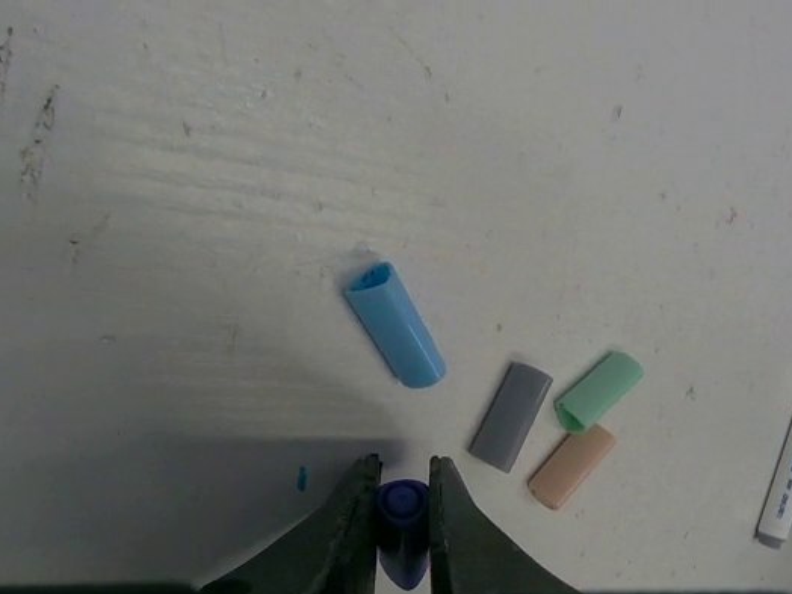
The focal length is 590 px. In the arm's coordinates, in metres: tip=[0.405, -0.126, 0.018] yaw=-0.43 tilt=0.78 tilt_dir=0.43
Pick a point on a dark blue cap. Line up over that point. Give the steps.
Dark blue cap: at (402, 541)
Going straight down, the gripper lands at: (392, 452)
Gap right in the picture ≈ -0.015 m
Gap up in the picture ≈ -0.006 m
Picture right, in the arm's axes = (cos(yaw), sin(yaw)) = (cos(-0.43), sin(-0.43)) = (0.909, -0.417)
Picture up, in the arm's axes = (-sin(yaw), cos(yaw)) = (0.417, 0.909)
Move = gap right * picture right + gap up * picture up = -0.015 * (0.909, -0.417) + (-0.006) * (0.417, 0.909) = (-0.016, 0.001) m
Target = tip + move = (0.405, -0.126) + (-0.016, 0.001) = (0.389, -0.125) m
Distance to move = sqrt((-0.016)^2 + 0.001^2) = 0.016 m
Lined up already (within 0.02 m)? 0.016 < 0.02, so yes
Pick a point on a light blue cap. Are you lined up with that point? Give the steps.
Light blue cap: at (395, 322)
Going straight down, the gripper lands at: (392, 452)
Gap right in the picture ≈ -0.004 m
Gap up in the picture ≈ 0.037 m
Picture right, in the arm's axes = (cos(yaw), sin(yaw)) = (cos(-0.43), sin(-0.43)) = (0.909, -0.417)
Picture up, in the arm's axes = (-sin(yaw), cos(yaw)) = (0.417, 0.909)
Move = gap right * picture right + gap up * picture up = -0.004 * (0.909, -0.417) + 0.037 * (0.417, 0.909) = (0.012, 0.035) m
Target = tip + move = (0.405, -0.126) + (0.012, 0.035) = (0.417, -0.091) m
Distance to move = sqrt(0.012^2 + 0.035^2) = 0.037 m
Lined up (within 0.02 m)? 0.037 >= 0.02, so no
